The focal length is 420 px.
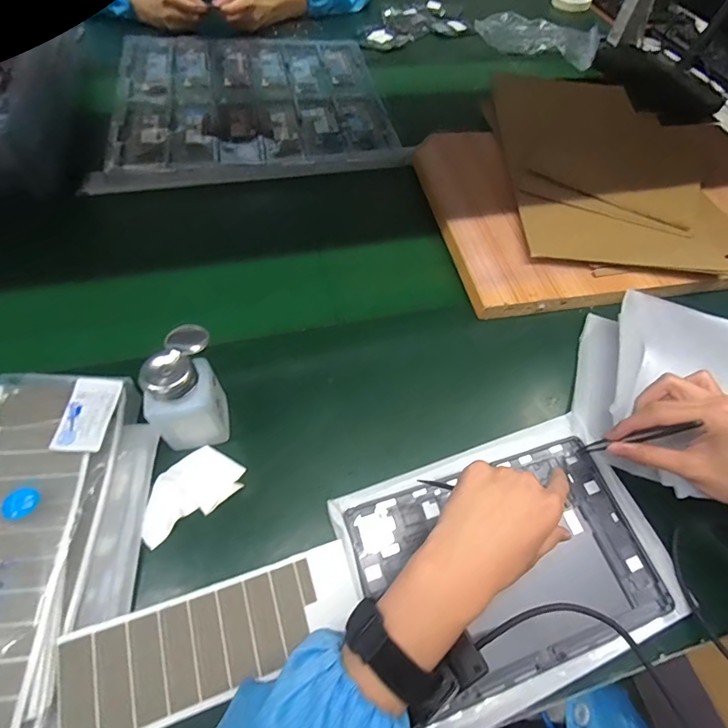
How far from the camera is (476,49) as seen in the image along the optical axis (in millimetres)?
940

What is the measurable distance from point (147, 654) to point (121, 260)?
60.0cm

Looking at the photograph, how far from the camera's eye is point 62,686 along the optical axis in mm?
307

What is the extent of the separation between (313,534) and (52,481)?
22.4 cm

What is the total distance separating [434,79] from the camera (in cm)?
84.7

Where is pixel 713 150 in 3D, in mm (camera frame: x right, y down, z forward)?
(587, -359, 692)

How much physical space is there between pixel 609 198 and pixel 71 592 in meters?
0.755

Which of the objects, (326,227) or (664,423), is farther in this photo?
(326,227)

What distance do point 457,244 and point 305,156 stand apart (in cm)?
29.5

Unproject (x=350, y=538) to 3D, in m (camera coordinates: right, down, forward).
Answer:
(-0.011, 0.154, 0.371)

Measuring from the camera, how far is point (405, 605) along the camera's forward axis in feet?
0.854

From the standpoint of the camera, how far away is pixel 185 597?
348 mm

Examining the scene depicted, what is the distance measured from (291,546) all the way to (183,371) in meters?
0.178

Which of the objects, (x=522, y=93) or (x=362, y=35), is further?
(x=362, y=35)

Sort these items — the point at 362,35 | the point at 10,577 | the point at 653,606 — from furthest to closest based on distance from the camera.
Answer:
the point at 362,35 > the point at 653,606 > the point at 10,577

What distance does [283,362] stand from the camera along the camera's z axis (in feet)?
1.518

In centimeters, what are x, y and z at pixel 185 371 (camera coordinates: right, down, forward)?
(-14.3, 0.7, 34.6)

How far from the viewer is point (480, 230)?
563 millimetres

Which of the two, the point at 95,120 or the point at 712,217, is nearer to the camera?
the point at 712,217

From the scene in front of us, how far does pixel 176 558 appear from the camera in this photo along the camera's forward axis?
1.195 feet

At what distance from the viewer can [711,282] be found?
0.533 m

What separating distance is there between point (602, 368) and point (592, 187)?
443mm

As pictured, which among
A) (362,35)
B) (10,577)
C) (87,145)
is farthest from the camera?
(362,35)
